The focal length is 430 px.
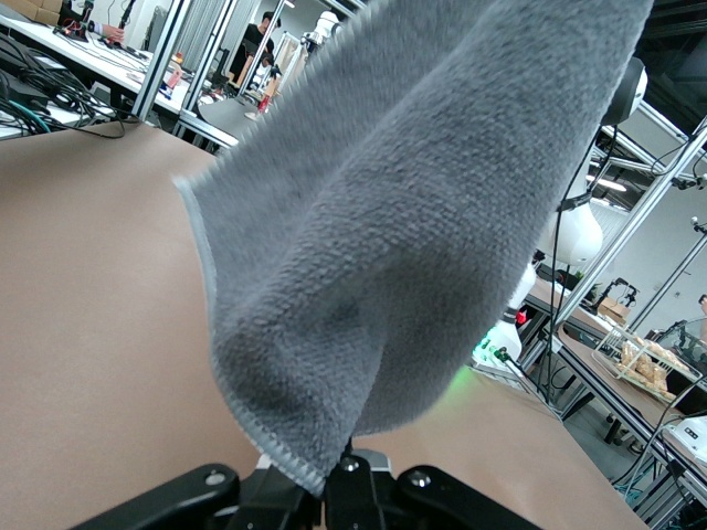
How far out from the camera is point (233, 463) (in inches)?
15.37

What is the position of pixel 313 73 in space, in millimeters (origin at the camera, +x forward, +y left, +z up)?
(150, 15, 69)

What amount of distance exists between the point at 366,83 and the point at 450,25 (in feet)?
0.102

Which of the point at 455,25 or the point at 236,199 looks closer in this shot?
the point at 455,25

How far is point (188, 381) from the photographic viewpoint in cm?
45.8

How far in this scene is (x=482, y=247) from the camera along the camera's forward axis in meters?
0.111

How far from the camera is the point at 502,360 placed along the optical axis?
3.175ft

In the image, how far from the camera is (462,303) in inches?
4.61

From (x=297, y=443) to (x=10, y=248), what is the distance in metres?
0.560

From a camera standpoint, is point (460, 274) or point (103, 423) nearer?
point (460, 274)

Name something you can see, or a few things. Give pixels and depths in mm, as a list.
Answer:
- towel (410,221): 107 mm

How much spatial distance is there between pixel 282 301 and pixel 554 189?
77 mm

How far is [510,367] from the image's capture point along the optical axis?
1024 mm

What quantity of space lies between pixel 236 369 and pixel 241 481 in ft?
0.117

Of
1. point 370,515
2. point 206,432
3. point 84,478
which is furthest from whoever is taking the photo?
point 206,432

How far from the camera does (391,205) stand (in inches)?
4.27

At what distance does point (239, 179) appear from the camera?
152mm

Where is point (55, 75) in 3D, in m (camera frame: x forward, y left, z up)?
(1.075, 0.763, 0.492)
